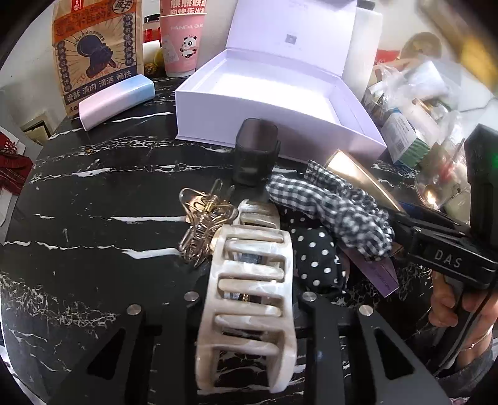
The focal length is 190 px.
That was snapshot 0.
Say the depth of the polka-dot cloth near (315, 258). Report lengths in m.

around 0.100 metres

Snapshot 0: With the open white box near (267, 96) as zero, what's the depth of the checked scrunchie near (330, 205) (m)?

around -0.164 metres

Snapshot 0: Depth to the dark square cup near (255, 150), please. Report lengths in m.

around 0.135 metres

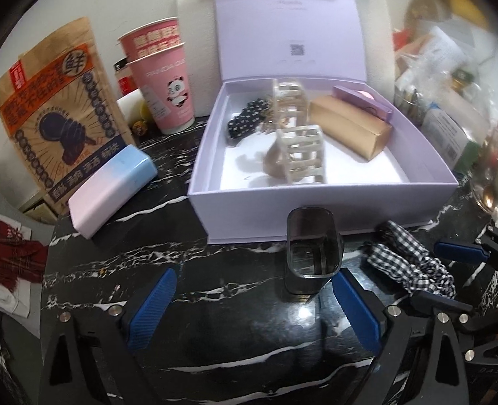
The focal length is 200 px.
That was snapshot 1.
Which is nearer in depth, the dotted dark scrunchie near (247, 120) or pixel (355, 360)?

pixel (355, 360)

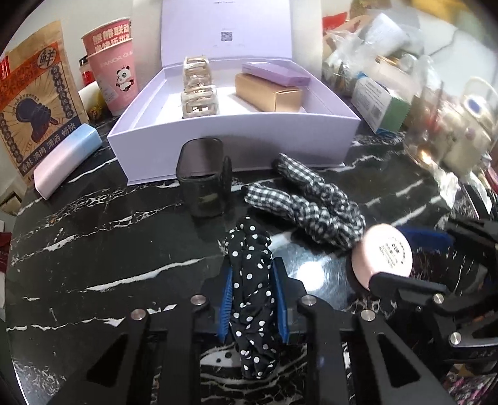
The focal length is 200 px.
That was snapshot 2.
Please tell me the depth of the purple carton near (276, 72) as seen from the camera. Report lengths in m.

around 0.215 metres

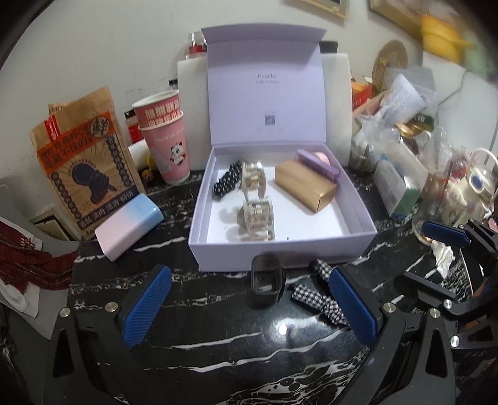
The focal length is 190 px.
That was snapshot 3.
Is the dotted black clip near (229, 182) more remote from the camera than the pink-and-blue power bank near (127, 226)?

yes

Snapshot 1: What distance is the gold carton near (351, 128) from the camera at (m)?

around 0.197 metres

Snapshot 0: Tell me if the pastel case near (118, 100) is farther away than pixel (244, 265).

yes

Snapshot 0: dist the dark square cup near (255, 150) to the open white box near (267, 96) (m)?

around 0.192 metres

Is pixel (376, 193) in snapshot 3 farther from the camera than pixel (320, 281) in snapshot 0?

yes

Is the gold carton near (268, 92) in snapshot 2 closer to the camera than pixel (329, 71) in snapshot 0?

yes

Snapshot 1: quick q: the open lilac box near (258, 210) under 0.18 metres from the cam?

yes

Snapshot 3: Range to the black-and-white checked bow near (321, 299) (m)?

around 0.184 metres

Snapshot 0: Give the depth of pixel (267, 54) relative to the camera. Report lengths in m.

around 0.260 metres

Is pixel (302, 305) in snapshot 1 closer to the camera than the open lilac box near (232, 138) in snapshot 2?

yes

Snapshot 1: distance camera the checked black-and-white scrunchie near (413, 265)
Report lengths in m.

around 0.109 metres

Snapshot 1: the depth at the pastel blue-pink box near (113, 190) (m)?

around 0.181 metres

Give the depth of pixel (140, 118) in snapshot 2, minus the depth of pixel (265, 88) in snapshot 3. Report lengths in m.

-0.113 metres

